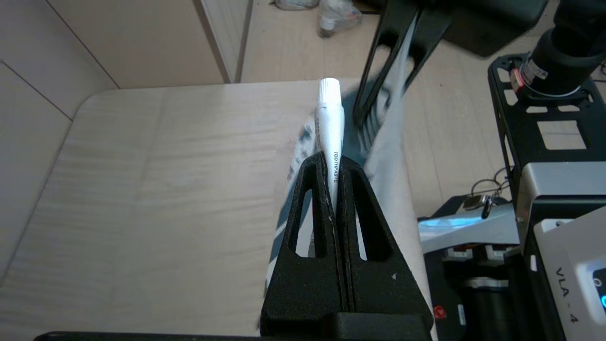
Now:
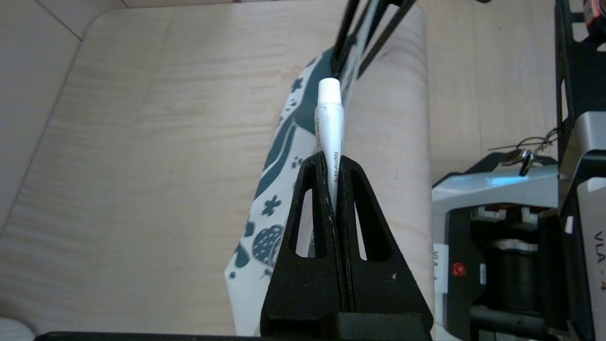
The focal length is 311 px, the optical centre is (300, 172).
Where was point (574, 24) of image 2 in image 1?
[505, 91]
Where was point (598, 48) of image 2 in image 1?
[527, 110]
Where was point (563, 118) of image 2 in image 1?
[511, 168]
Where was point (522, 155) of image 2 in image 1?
[482, 200]
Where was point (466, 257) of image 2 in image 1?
[444, 299]
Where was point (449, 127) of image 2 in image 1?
[410, 174]
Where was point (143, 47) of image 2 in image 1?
[138, 126]
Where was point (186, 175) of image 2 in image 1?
[191, 251]
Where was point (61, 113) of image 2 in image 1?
[51, 195]
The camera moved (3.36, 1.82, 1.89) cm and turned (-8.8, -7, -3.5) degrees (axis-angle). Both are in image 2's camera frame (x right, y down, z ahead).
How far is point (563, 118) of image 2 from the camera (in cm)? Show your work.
In image 1: (511, 168)
Lens distortion: too large to triangulate
Depth ≈ 41.2 cm
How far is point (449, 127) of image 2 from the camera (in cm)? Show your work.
In image 1: (410, 174)
Lens distortion: small
With the camera's turn undone = (410, 174) rotated by (8.8, 7, 3.5) degrees = (457, 133)
Parallax in x = 457 − 449 = 8 px, too small to triangulate
Depth ≈ 97.0 cm
